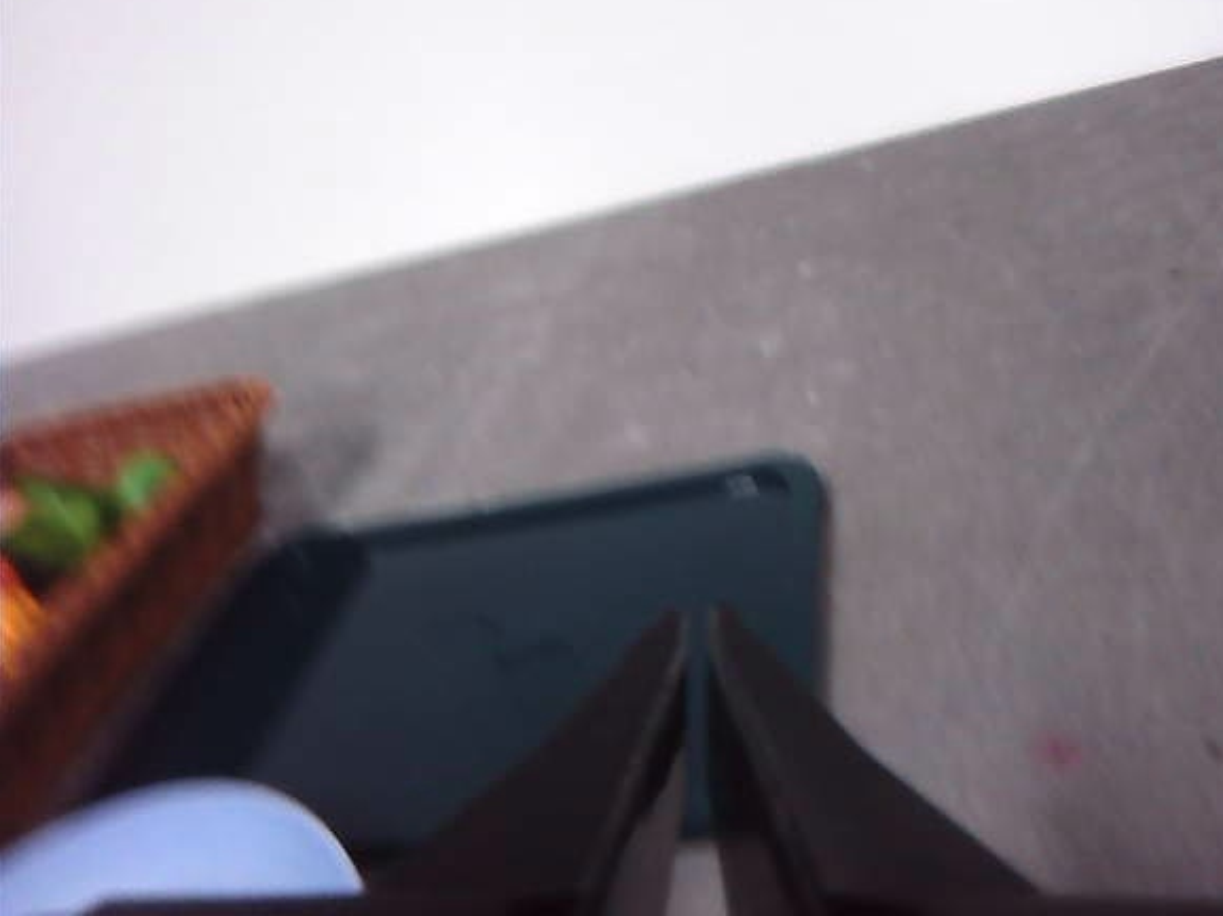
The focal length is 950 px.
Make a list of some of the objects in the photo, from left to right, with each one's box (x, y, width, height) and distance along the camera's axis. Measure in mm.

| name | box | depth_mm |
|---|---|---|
| green vegetable | [2, 478, 102, 93] | 445 |
| dark green tray | [99, 455, 726, 404] | 349 |
| green vegetable | [112, 453, 64, 59] | 410 |

